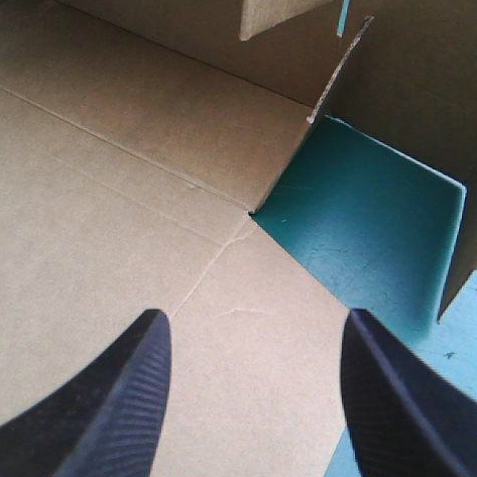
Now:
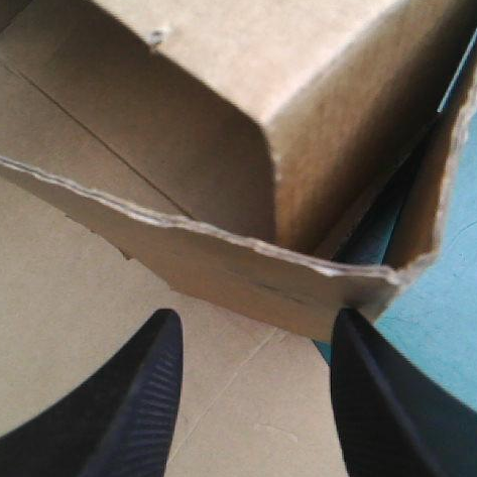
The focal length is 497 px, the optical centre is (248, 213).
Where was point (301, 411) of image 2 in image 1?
[268, 297]
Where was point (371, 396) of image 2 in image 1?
on the gripper
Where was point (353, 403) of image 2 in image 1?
on the gripper
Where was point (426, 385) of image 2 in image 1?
on the gripper
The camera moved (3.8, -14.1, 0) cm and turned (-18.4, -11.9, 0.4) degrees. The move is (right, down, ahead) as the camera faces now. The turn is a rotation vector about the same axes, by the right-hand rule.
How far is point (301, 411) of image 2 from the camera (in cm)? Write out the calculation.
Match in image 1: (268, 297)
Lens distortion: small
Corrected for the turn = (268, 297) rotated by (18.4, 11.9, -0.4) degrees = (375, 135)
Shift in y = 135 - 411 = -276 px
Pixels from centre = 135 - 213 = -78 px
Depth = (focal length * move down - pixels from centre * move ahead) / shift = (497 * (-14.1) - (-78) * 0) / (-276) = (-7007.7 - 0) / (-276) = -7007.7 / (-276) = 25.4 cm
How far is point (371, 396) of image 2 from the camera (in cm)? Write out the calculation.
Match in image 1: it moves with the camera, so can't triangulate
Depth by eye ~ 8.7 cm
